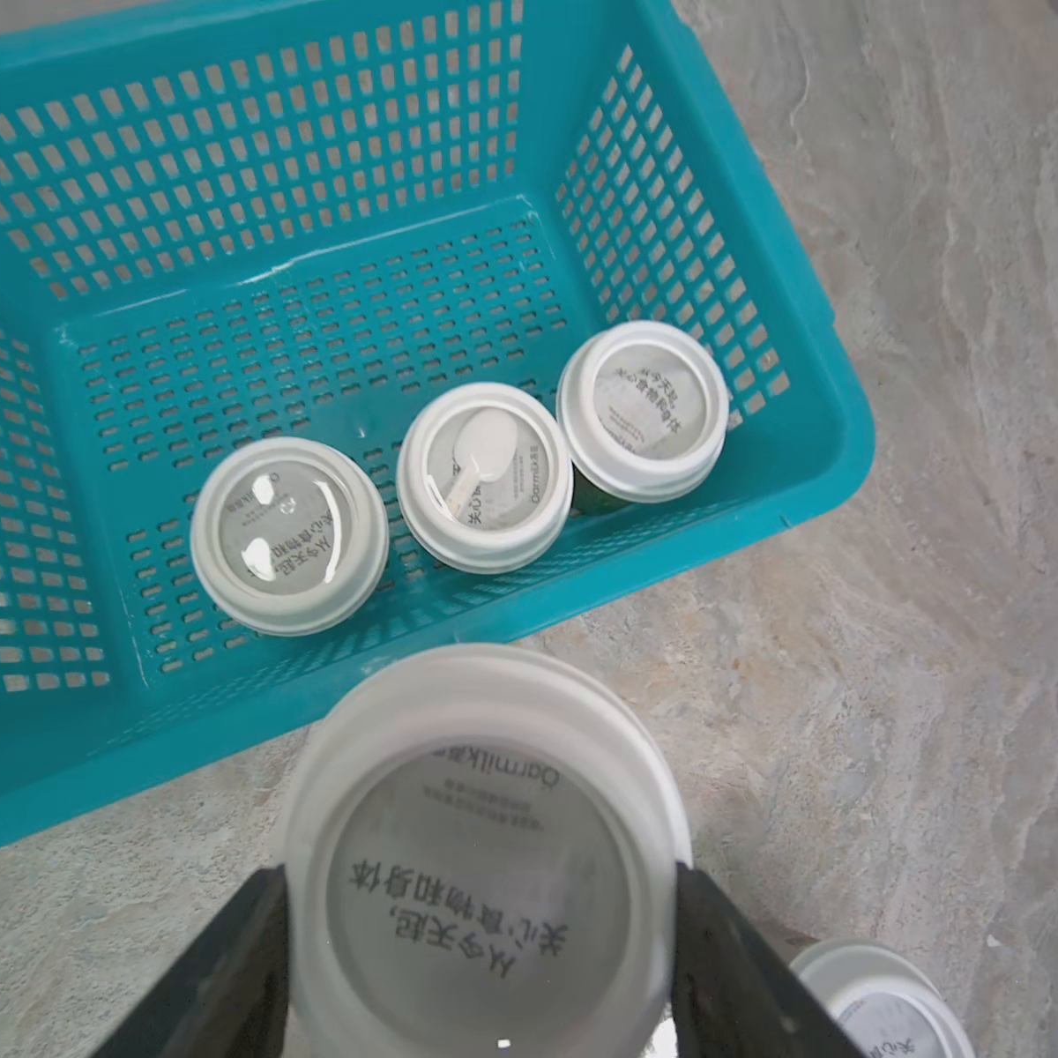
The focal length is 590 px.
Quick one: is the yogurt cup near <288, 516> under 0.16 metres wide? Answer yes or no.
Yes
